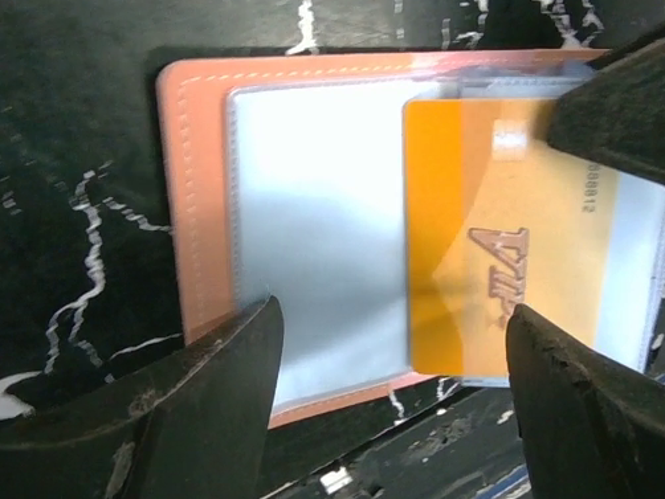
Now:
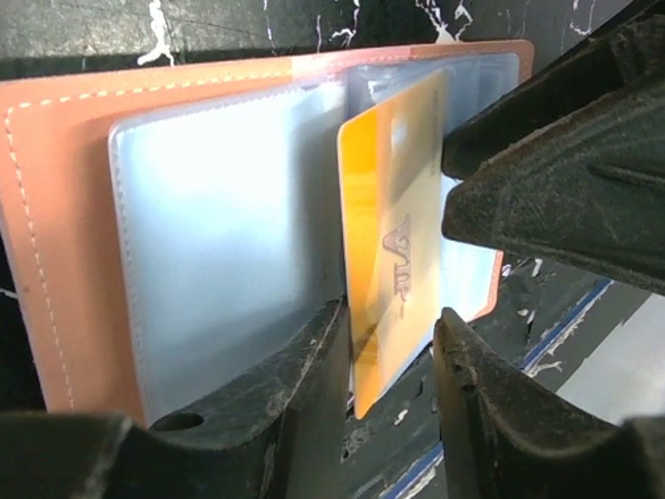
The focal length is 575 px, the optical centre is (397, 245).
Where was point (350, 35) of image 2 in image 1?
[475, 37]
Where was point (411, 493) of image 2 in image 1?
[510, 496]
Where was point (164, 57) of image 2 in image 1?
[308, 50]
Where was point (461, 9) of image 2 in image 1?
[591, 17]
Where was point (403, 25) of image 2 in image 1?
[527, 30]
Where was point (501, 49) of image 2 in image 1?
hidden
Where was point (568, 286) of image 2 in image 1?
out of view
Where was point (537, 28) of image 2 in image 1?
out of view
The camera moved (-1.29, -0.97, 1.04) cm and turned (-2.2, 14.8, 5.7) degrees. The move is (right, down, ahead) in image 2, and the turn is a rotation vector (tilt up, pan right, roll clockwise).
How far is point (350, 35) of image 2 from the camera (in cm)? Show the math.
Same point in image 1: (475, 37)
Lens distortion: small
With the camera's turn undone = (475, 37) rotated by (2.2, -14.8, -5.7) degrees = (303, 12)
Disparity in x = 303 - 350 = -47 px
Pixels from centre = 303 - 397 = -94 px
Depth = (focal length * move right - pixels from centre * move ahead) / disparity = (575 * (-1.29) - (-94) * 1.04) / (-47) = (-741.75 - (-97.76)) / (-47) = -643.99 / (-47) = 13.7 cm
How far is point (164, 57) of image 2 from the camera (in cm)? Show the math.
Same point in image 1: (308, 50)
Lens distortion: small
With the camera's turn undone = (308, 50) rotated by (2.2, -14.8, -5.7) degrees = (121, 26)
Disparity in x = 121 - 164 = -43 px
Pixels from centre = 121 - 397 = -276 px
Depth = (focal length * move right - pixels from centre * move ahead) / disparity = (575 * (-1.29) - (-276) * 1.04) / (-43) = (-741.75 - (-287.04)) / (-43) = -454.71 / (-43) = 10.6 cm
